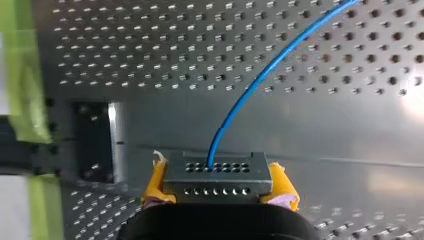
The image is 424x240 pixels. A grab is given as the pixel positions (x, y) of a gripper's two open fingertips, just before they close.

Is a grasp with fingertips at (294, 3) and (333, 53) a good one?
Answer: Yes

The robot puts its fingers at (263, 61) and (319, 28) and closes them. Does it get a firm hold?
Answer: Yes

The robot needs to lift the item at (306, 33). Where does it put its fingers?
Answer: [[296, 22], [312, 47]]

